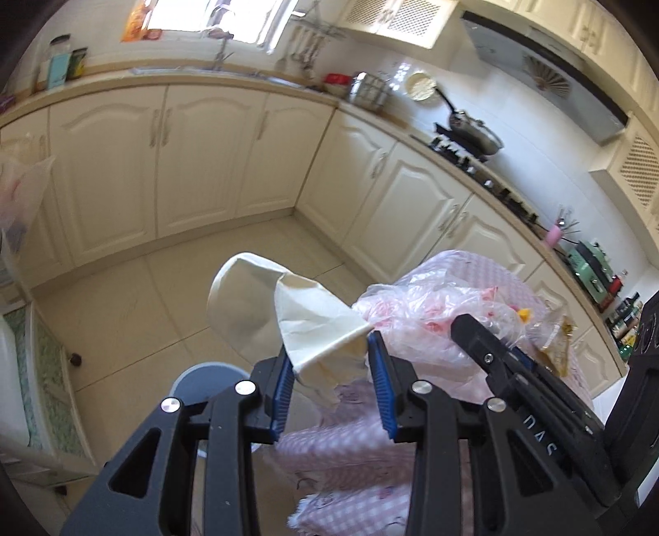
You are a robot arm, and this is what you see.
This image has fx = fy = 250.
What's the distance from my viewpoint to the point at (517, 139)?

about 1024 millimeters

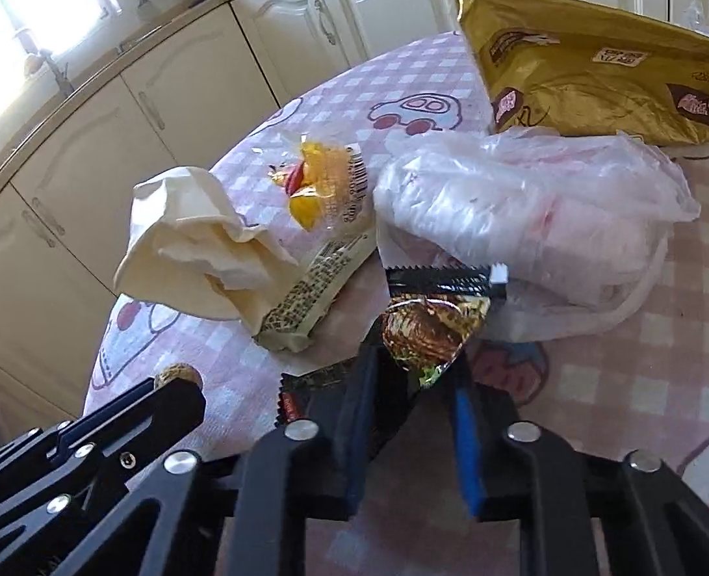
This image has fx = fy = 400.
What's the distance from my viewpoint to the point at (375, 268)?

about 165 millimeters

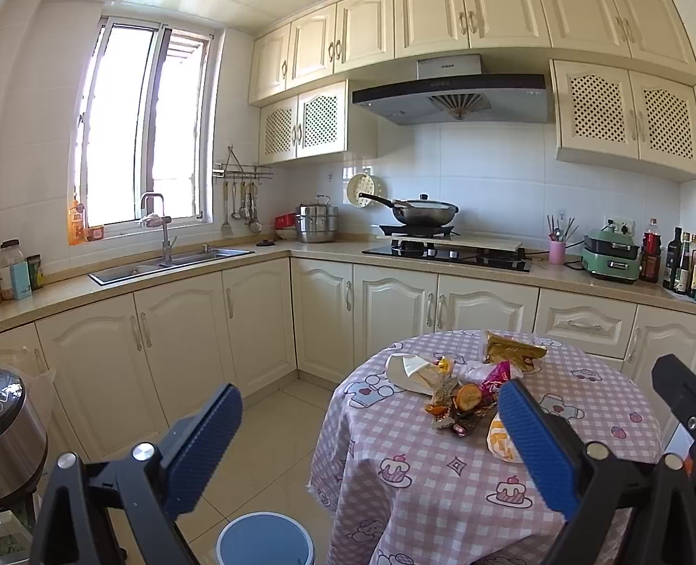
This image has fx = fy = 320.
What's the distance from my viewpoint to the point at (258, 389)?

about 1585 millimeters

